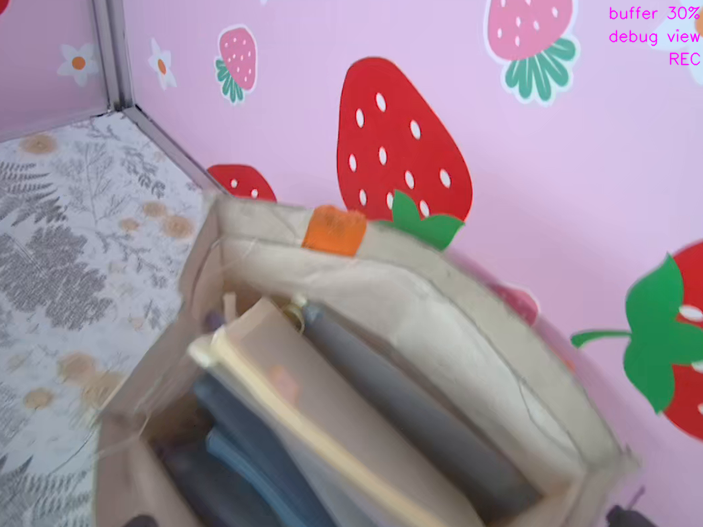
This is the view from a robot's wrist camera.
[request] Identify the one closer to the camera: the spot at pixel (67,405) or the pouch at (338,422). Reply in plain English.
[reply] The closer one is the pouch at (338,422).
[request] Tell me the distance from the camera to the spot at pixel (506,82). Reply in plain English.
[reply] Its depth is about 35.0 centimeters.
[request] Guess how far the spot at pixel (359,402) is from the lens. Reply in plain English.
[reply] Around 32.3 centimeters.
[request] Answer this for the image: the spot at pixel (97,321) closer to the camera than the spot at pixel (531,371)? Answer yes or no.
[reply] No.
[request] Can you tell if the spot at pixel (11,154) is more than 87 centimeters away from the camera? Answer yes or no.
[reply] No.
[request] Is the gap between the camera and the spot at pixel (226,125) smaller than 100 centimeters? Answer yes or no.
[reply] Yes.
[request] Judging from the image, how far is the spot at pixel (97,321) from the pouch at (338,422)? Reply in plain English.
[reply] Approximately 34.2 centimeters.
